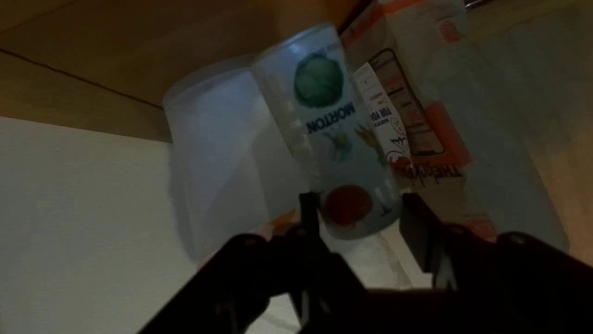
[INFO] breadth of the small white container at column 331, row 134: 4 cm
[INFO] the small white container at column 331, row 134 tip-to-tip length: 9 cm
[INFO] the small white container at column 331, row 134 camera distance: 15 cm
